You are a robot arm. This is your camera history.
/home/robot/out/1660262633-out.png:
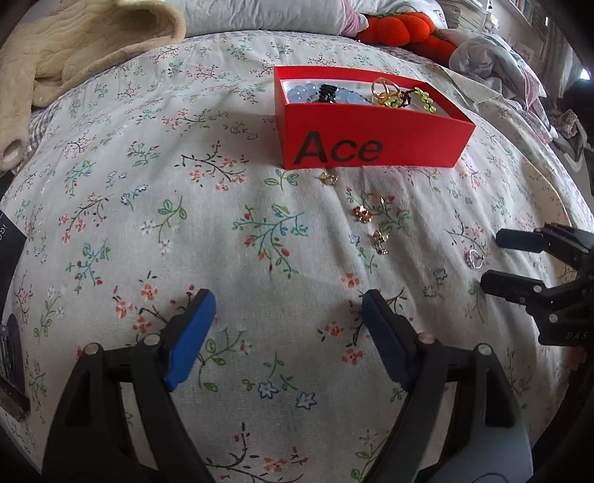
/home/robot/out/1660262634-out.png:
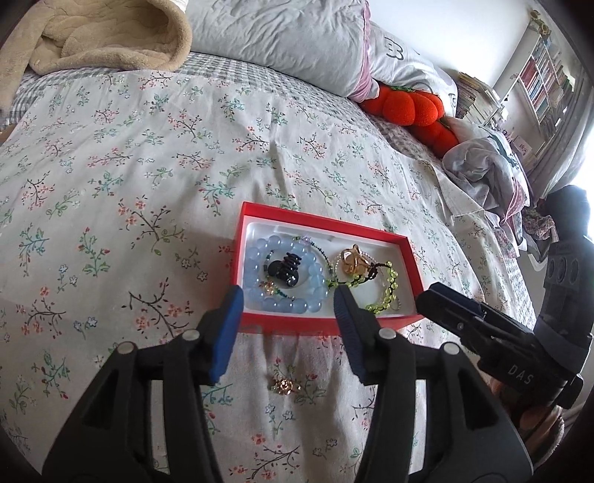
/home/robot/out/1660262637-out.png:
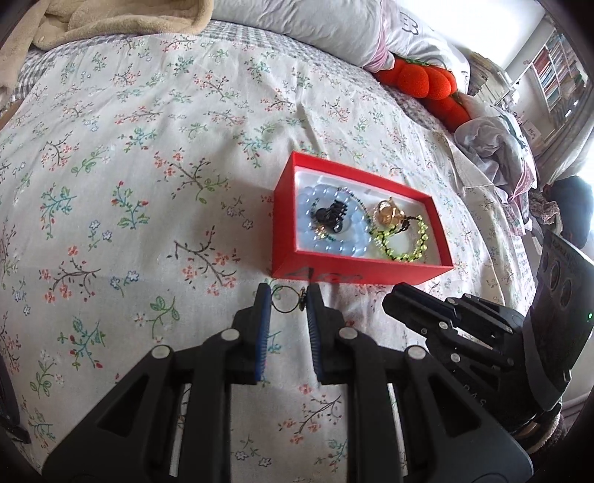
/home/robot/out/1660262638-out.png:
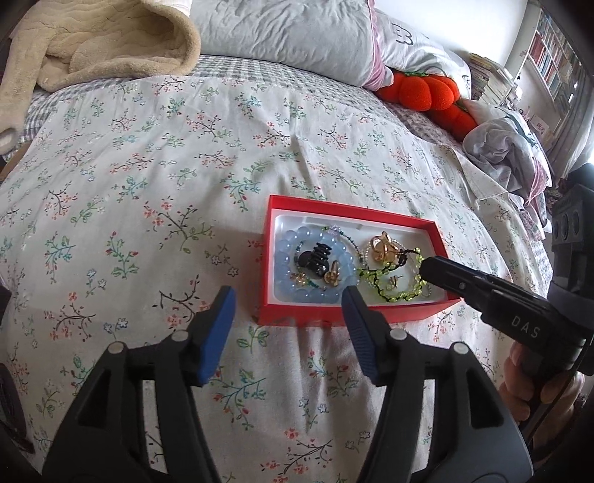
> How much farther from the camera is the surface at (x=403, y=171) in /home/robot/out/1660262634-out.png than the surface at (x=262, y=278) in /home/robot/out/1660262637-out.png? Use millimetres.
295 millimetres
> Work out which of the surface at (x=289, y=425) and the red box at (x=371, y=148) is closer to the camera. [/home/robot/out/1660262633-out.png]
the surface at (x=289, y=425)
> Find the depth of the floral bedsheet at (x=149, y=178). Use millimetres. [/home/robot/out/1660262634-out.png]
approx. 216 millimetres
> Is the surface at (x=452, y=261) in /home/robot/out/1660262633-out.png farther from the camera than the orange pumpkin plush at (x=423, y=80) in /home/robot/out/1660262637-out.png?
no
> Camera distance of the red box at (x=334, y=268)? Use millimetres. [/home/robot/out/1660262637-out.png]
approx. 169 millimetres
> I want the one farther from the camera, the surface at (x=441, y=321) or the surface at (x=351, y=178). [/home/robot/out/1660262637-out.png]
the surface at (x=351, y=178)
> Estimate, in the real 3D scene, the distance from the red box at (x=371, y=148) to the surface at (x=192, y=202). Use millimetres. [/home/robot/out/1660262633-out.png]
approx. 139 millimetres
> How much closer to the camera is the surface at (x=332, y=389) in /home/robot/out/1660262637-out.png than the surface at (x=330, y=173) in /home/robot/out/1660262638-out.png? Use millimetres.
147 millimetres
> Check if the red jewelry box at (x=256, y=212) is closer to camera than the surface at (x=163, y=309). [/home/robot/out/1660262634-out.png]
no
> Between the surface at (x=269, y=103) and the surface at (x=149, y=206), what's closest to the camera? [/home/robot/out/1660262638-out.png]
the surface at (x=149, y=206)
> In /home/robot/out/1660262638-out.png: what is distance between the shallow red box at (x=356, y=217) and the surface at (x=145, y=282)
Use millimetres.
approx. 194 millimetres
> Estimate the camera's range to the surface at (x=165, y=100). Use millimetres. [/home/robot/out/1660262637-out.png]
approx. 238 millimetres
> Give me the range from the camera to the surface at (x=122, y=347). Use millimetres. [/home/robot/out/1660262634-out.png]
approx. 60 millimetres
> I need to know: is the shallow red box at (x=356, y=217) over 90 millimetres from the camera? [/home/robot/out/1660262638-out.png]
yes
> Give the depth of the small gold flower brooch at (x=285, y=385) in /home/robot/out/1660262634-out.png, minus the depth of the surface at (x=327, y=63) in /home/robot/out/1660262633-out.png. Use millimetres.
-187 millimetres
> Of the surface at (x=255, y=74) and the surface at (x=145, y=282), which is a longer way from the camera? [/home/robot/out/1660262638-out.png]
the surface at (x=255, y=74)
